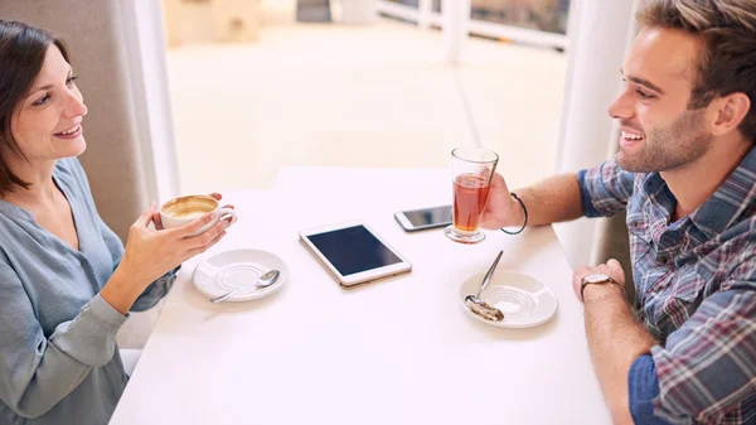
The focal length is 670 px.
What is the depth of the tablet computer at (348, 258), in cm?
129.3
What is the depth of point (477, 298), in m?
1.122
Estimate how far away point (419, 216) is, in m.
1.454
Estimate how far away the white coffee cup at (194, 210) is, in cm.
121.9
